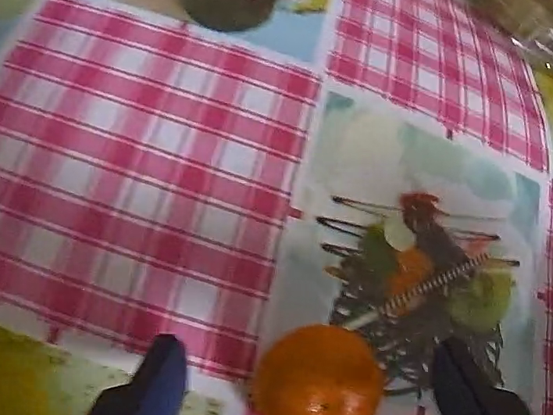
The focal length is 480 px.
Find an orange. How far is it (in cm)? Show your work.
Location: (320, 380)
Endpoints: (259, 362), (375, 410)
Size in the image = sqrt((375 - 259)^2 + (410 - 362)^2) = 126 px
True size ≈ 3.4 cm
Distance = focal length * true size / size in the image = 480 * 3.4 / 126 = 13.0 cm
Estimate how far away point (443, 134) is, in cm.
20.3
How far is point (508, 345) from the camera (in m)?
0.178
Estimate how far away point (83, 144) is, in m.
0.149
